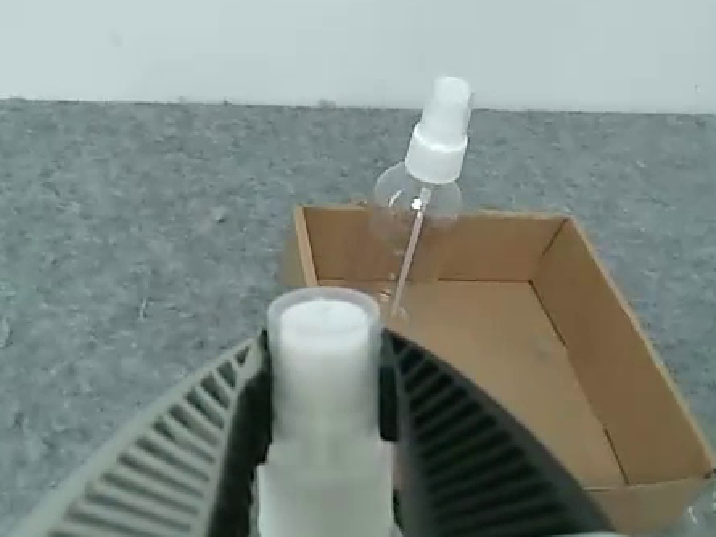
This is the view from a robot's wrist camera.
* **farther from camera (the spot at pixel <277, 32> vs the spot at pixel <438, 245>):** the spot at pixel <277, 32>
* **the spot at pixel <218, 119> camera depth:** 0.484 m
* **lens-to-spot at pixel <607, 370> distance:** 0.360 m
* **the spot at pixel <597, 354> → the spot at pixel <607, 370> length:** 0.012 m
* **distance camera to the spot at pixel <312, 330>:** 0.123 m
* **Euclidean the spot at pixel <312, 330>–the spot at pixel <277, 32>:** 0.395 m
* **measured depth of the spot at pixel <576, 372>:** 0.385 m
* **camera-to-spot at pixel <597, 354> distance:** 0.369 m
